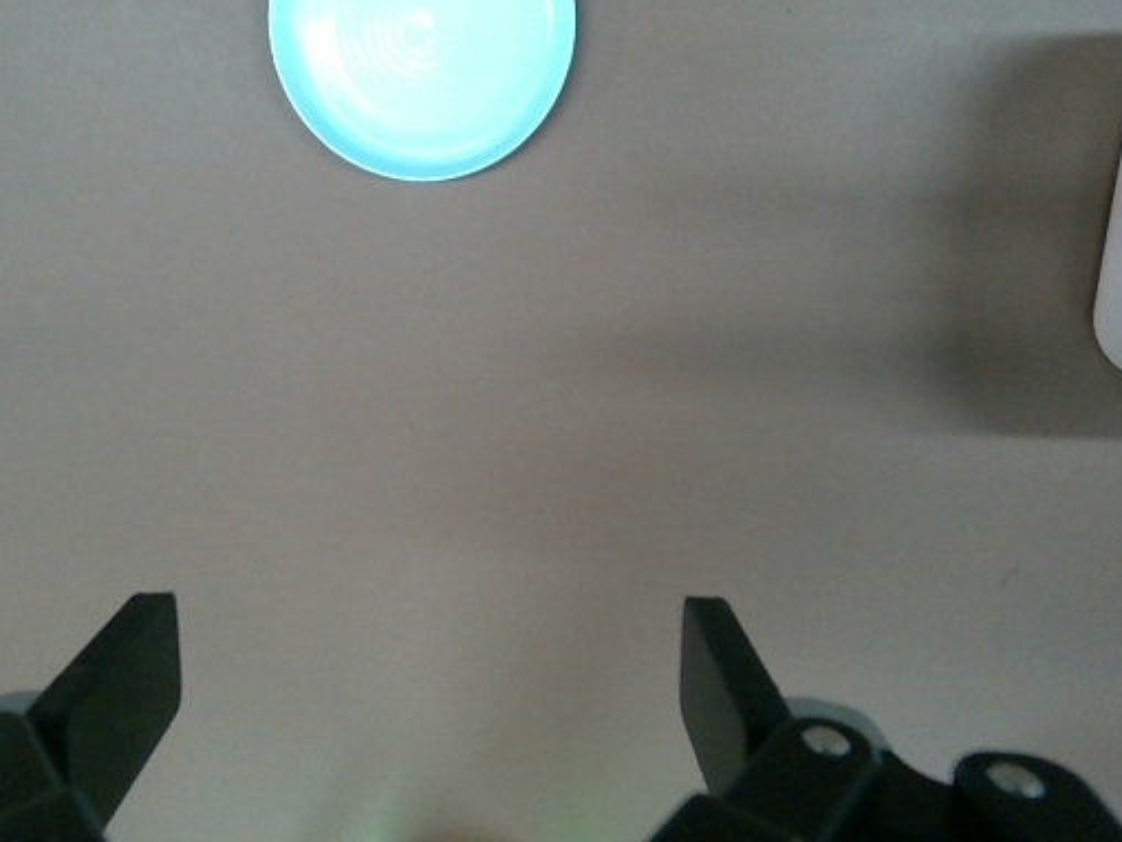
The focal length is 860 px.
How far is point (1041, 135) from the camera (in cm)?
52.3
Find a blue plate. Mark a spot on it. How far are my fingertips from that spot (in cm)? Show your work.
Where the fingertips would meet: pixel (429, 645), depth ≈ 16.4 cm
Blue plate: pixel (424, 20), depth ≈ 52.5 cm
Forward = object depth - fingertip depth = 52.5 - 16.4 = 36.1 cm
Right of the fingertips ≈ -2.6 cm
Down from the fingertips ≈ -24.8 cm
Distance = √(forward² + right² + down²) = √(36.1² + (-2.6)² + (-24.8)²) = 43.9 cm
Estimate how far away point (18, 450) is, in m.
0.618
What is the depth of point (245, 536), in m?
0.625
